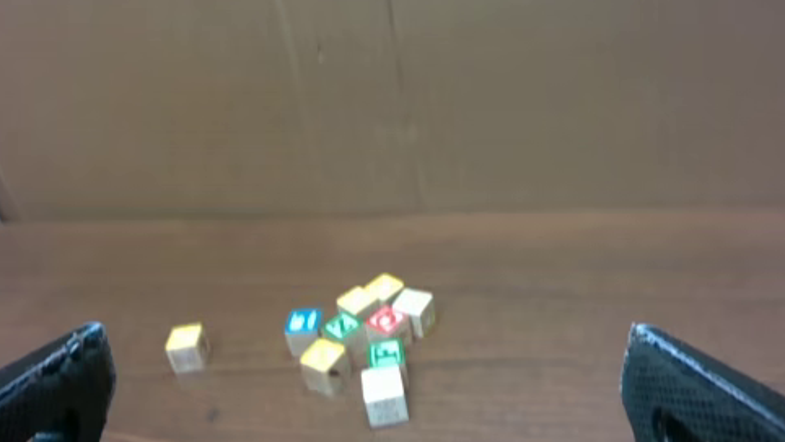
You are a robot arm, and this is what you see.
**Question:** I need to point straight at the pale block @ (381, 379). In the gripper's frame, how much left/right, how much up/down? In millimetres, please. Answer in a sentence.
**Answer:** It's 12 mm to the right and 258 mm down in the gripper's frame.

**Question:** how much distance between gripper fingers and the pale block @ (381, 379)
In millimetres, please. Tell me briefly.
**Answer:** About 348 mm straight-line.

